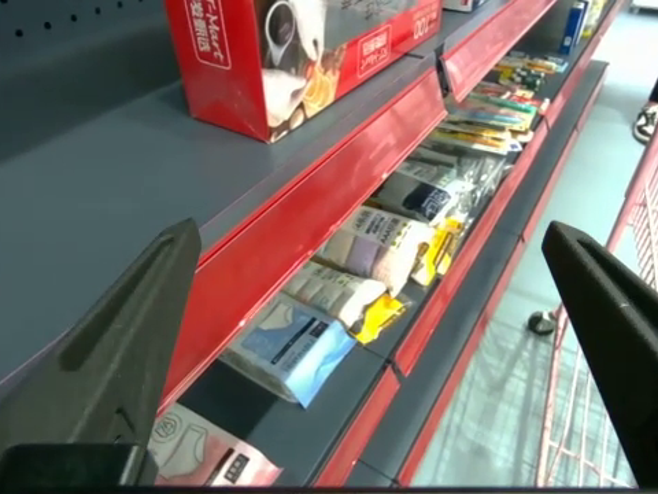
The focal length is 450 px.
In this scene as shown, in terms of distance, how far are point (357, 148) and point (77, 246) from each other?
0.536 ft

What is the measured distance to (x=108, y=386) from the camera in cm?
7.9

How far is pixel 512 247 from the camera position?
133.1 centimetres

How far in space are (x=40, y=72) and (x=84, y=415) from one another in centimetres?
38.5

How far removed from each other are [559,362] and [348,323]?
0.82 meters

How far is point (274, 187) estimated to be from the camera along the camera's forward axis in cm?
23.8

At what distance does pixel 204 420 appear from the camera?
1.797ft

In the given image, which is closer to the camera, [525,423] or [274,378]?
[274,378]

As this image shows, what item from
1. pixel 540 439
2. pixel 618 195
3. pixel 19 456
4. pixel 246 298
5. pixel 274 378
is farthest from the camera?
pixel 618 195

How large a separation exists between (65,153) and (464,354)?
3.370ft

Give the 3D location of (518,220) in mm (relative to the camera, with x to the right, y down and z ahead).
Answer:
(600, -83, 1414)

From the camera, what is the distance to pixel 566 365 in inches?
46.90

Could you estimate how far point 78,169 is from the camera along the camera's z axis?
0.856 feet

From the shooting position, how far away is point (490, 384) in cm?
118.0

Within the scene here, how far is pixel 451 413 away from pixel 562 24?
1.24 metres

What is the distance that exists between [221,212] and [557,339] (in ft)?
3.91

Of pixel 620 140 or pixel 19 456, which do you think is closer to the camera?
pixel 19 456

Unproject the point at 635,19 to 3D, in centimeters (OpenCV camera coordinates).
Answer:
(207.1, -153.3, 301.7)

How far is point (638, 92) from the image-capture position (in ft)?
7.66

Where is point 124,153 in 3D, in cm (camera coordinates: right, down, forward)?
(-12.0, -5.5, 27.0)

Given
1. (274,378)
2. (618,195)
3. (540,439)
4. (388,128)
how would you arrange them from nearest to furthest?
1. (388,128)
2. (274,378)
3. (540,439)
4. (618,195)

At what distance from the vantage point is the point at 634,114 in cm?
219.3

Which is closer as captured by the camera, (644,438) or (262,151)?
(644,438)
